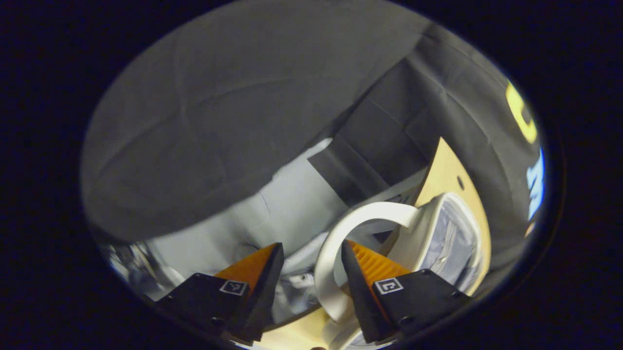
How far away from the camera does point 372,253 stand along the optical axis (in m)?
0.114

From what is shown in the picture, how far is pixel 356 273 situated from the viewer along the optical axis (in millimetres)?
90

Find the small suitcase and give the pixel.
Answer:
(449, 237)

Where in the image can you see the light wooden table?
(449, 170)

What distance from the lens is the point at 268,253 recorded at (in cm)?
12.1

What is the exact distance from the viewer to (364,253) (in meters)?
0.116

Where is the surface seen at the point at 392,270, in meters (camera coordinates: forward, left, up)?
(0.081, -0.058, -0.075)

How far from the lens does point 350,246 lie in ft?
0.444

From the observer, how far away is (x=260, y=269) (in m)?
0.091

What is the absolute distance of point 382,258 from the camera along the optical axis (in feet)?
0.332

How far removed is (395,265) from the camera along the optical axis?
8.6 cm

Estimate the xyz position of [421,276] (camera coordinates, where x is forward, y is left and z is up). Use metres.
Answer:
(0.057, -0.066, -0.067)
